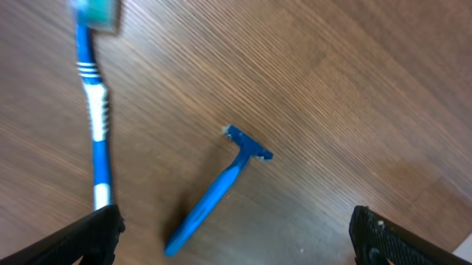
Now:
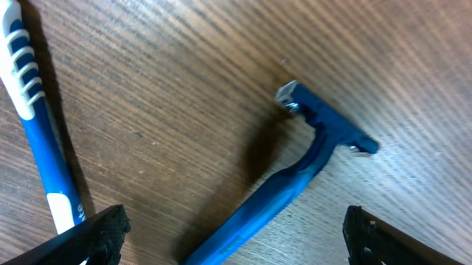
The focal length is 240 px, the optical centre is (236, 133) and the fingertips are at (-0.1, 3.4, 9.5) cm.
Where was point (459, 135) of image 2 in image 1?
[316, 152]
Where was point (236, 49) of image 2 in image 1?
[202, 110]
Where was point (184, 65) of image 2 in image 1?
[177, 117]
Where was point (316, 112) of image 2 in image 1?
[240, 138]
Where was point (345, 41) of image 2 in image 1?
[251, 106]
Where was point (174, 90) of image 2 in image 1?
[171, 129]
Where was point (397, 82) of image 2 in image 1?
[279, 125]
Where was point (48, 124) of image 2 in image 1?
[107, 144]
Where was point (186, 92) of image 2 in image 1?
[177, 130]
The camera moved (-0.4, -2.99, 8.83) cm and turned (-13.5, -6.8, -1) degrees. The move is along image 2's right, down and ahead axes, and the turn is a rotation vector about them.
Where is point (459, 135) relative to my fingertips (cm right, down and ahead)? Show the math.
Same point in image 1: (316, 152)
Lens distortion: small
Without the rotation = (316, 152) rotated by (13.5, 6.8, 1) degrees = (350, 96)
Shift in x = 350 − 459 = -109 px
Pixels from centre = 350 − 236 = 114 px
Depth = (focal length × move right − pixels from centre × move ahead) ÷ shift = (240 × (-0.4) − 114 × 8.83) ÷ (-109) = (-96 − 1006.62) ÷ (-109) = -1102.62 ÷ (-109) = 10.1 cm
Right of the camera = (x − centre x) × depth ÷ focal length = (459 − 236) × 10.1 ÷ 240 = 9.4 cm
Down from the camera = (y − centre y) × depth ÷ focal length = (135 − 133) × 10.1 ÷ 240 = 0.1 cm
Offset = (right, down, depth) − fingertips = (9.4, 0.1, 10.1) − (-0.1, 3.4, 9.5) = (9.5, -3.3, 0.6) cm
Between the fingers? no
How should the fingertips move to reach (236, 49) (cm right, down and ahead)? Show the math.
Same point in image 1: (202, 110)
Lens distortion: small
Without the rotation = (202, 110) rotated by (13.5, 6.8, 1) degrees = (231, 51)
Shift in x = 231 − 236 = -5 px, too small to triangulate
Depth by eye ≈ 8.2 cm
Right of the camera = (x − centre x) × depth ÷ focal length = (236 − 236) × 8.2 ÷ 240 = 0.0 cm
Down from the camera = (y − centre y) × depth ÷ focal length = (49 − 133) × 8.2 ÷ 240 = -2.9 cm
Offset = (right, down, depth) − fingertips = (0.0, -2.9, 8.2) − (-0.1, 3.4, 9.5) = (0.1, -6.3, -1.3) cm
Between the fingers? no
